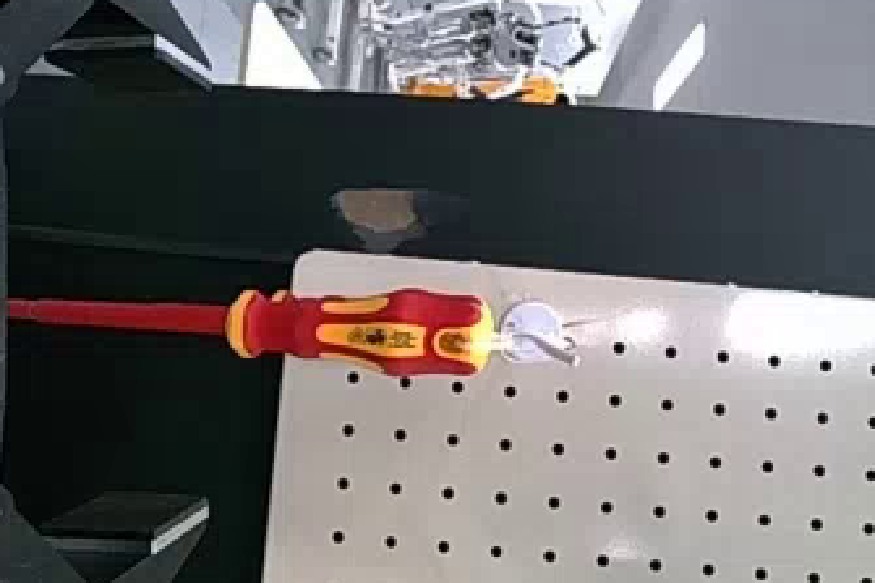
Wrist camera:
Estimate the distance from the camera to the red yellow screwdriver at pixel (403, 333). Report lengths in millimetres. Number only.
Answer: 208
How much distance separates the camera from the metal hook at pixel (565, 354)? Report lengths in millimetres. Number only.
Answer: 212
